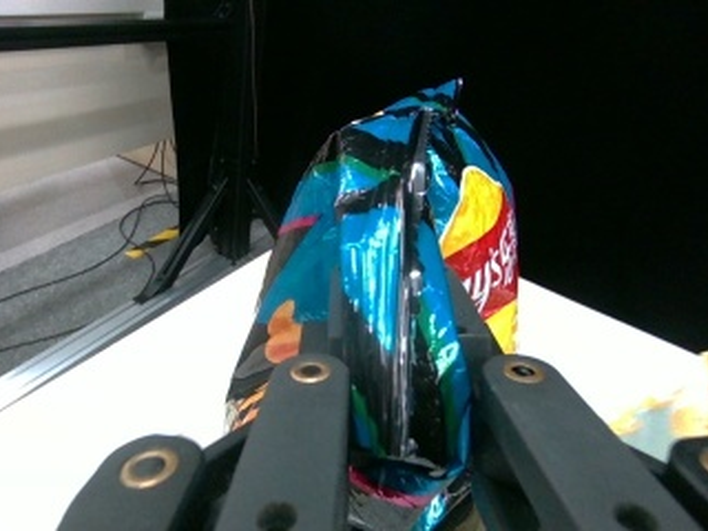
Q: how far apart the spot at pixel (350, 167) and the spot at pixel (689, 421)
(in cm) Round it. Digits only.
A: 18
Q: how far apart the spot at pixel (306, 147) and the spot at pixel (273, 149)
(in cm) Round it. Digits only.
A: 11
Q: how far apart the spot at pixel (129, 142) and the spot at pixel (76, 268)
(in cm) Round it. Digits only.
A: 46
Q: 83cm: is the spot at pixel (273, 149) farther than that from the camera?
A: Yes
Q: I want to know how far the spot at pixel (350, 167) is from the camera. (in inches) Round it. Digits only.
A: 4
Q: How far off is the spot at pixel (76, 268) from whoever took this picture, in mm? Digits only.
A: 1444
